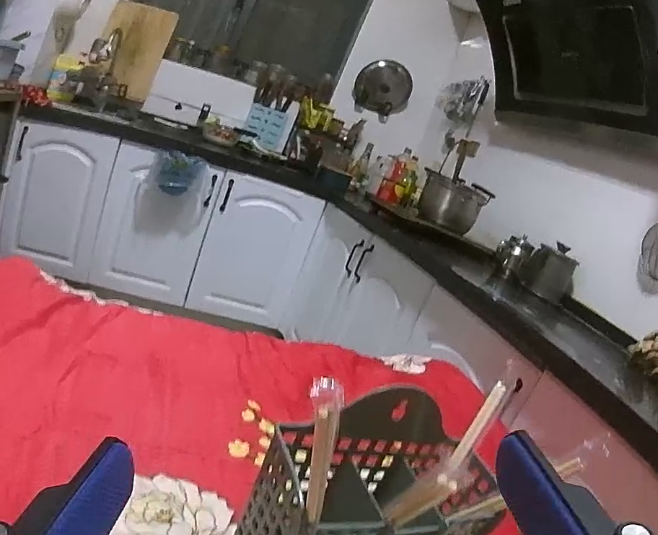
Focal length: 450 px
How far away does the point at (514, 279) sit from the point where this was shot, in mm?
1293 mm

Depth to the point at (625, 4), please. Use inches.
34.9 in

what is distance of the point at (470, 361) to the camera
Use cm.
83.8 cm

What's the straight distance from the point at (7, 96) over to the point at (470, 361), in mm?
1583 mm

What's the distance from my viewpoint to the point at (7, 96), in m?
1.126 m

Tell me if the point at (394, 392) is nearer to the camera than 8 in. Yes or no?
no

